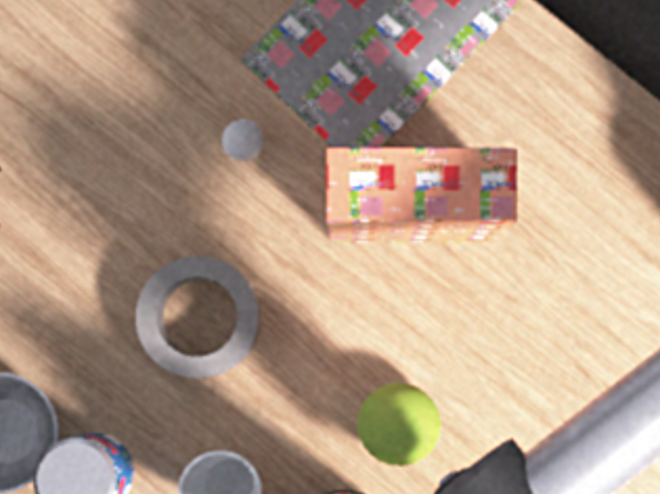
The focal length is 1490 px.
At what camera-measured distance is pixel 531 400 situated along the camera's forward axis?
1.447 m

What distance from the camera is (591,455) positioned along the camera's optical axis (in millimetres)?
1055

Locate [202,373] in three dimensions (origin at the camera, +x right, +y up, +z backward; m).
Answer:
(-0.119, -0.119, -1.408)

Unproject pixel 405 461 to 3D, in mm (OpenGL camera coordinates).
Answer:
(71, -201, -1390)

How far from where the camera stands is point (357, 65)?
1.463m

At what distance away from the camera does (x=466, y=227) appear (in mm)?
1307

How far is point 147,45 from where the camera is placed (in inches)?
58.39

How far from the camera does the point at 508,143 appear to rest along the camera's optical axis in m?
1.468

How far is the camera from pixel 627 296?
1453 millimetres

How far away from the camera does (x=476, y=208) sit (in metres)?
1.248

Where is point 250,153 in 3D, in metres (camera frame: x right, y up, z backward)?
(-0.076, 0.090, -1.441)

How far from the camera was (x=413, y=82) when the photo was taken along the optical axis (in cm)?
146.0
